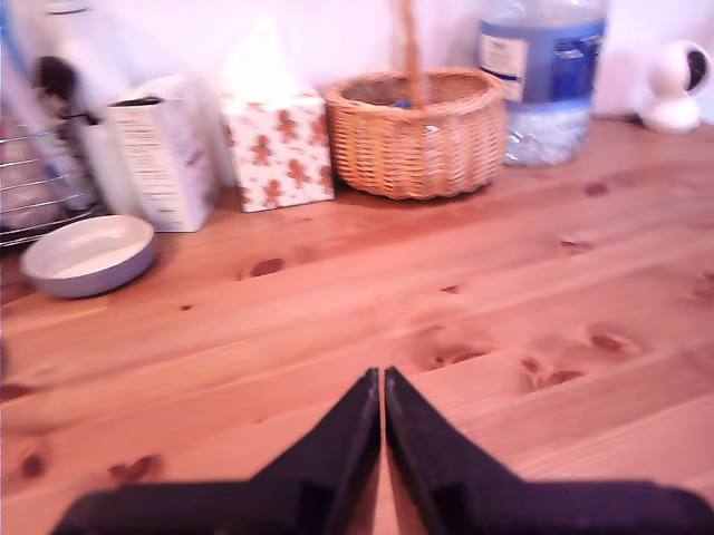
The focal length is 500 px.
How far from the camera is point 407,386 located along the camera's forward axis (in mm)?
116

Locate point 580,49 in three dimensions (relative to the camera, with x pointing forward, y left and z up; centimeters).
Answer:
(60.9, -25.9, 26.9)

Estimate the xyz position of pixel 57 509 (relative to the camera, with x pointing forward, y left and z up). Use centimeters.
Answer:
(30.5, 18.6, -14.3)

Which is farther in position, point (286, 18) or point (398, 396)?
point (286, 18)

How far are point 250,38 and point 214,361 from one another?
0.387 meters

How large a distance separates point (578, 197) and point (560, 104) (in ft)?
0.416

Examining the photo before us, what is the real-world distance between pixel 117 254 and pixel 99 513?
53.5cm

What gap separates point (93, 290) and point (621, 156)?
2.252 feet

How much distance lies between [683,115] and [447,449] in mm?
860

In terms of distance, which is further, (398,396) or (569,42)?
(569,42)

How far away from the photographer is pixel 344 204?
63.9 centimetres

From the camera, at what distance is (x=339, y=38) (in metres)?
0.656

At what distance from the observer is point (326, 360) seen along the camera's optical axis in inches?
15.82

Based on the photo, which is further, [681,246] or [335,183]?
[335,183]

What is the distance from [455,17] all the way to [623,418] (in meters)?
0.566

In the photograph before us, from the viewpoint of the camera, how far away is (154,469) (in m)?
0.326

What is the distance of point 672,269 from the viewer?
0.480m

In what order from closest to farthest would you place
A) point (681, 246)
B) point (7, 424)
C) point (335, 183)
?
1. point (7, 424)
2. point (681, 246)
3. point (335, 183)

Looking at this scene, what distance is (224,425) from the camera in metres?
0.354

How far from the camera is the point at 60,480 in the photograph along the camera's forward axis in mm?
323

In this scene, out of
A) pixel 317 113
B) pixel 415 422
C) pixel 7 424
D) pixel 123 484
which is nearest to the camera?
pixel 415 422

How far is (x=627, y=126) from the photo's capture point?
0.814m

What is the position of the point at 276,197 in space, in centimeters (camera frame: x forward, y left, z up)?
(62.7, 11.0, 9.4)
